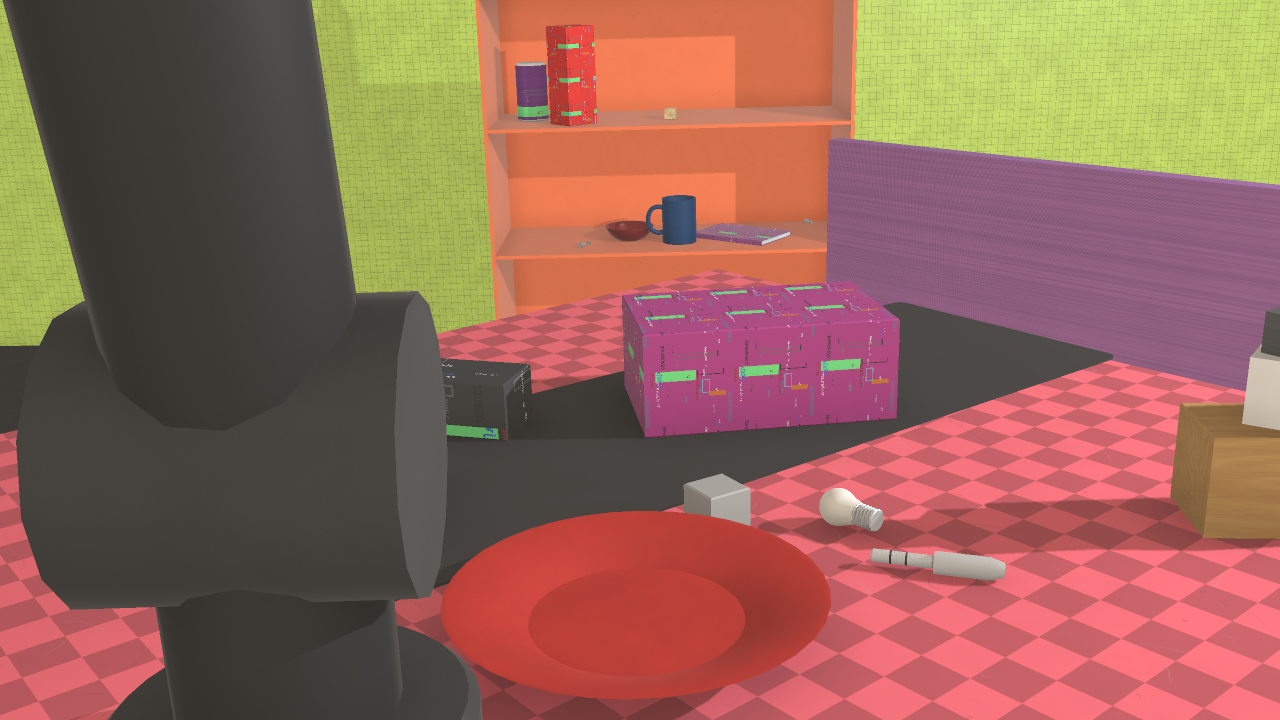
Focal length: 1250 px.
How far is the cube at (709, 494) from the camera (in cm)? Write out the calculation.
Physical size ≈ 3.4 cm
Opposite edges: (684, 489), (749, 502)
Size in pixels = sqrt((749 - 684)^2 + (502 - 489)^2) = 66 px
Depth = focal length * physical size / size in pixels = 1250 * 3.4 / 66 = 64.4 cm
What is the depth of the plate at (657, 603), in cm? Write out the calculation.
Physical size ≈ 16.8 cm
Opposite edges: (441, 615), (829, 594)
Size in pixels = sqrt((829 - 441)^2 + (615 - 594)^2) = 389 px
Depth = focal length * physical size / size in pixels = 1250 * 16.8 / 389 = 54.0 cm
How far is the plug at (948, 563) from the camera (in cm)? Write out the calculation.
Physical size ≈ 6.2 cm
Opposite edges: (870, 554), (1004, 570)
Size in pixels = sqrt((1004 - 870)^2 + (570 - 554)^2) = 135 px
Depth = focal length * physical size / size in pixels = 1250 * 6.2 / 135 = 57.4 cm
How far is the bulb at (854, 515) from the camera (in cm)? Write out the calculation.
Physical size ≈ 3.3 cm
Opposite edges: (822, 497), (877, 529)
Size in pixels = sqrt((877 - 822)^2 + (529 - 497)^2) = 64 px
Depth = focal length * physical size / size in pixels = 1250 * 3.3 / 64 = 64.5 cm
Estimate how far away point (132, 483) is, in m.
0.360
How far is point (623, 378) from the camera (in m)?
0.887
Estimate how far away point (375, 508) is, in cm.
36.1
